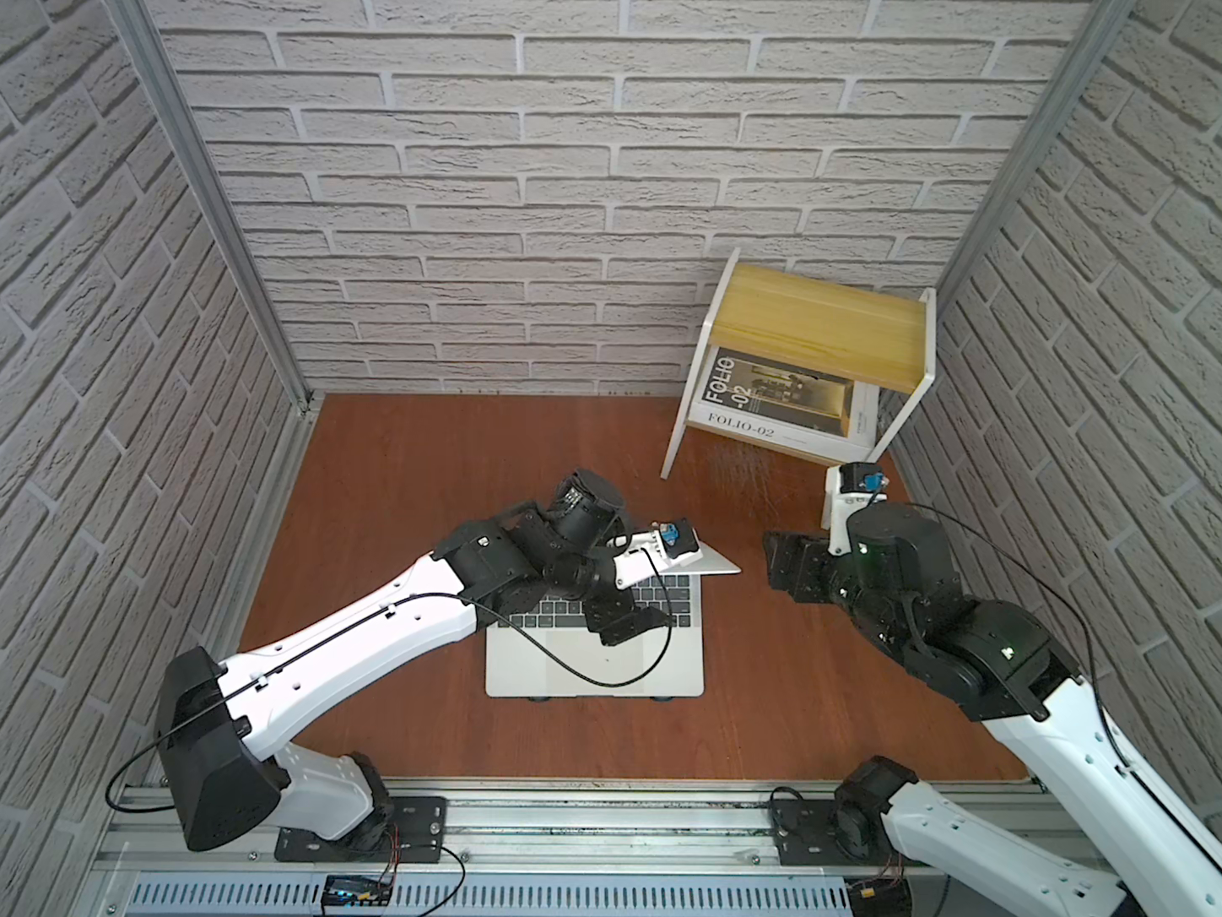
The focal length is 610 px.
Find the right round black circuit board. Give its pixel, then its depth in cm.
(877, 903), 72.6 cm
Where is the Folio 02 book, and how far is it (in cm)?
(746, 392), 96.2 cm
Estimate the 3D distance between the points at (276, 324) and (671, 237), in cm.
71.7
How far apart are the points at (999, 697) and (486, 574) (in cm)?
38.6
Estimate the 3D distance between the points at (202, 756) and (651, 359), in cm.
97.8
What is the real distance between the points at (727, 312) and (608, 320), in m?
0.280
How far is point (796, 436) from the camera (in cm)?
91.7
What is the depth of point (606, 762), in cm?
81.4
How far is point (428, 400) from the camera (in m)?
1.232
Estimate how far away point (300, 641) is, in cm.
44.5
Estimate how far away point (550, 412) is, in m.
1.211
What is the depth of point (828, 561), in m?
0.606
